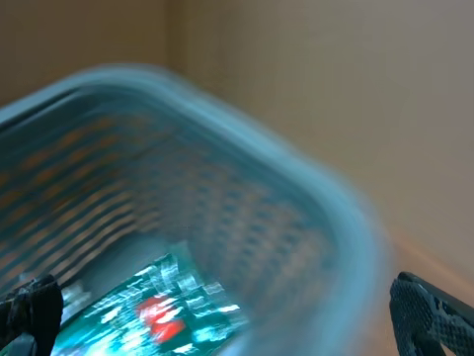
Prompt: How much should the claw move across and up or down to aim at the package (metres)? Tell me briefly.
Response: It needs 0.077 m to the left and 0.257 m down.

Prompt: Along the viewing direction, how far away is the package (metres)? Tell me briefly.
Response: That's 0.400 m.

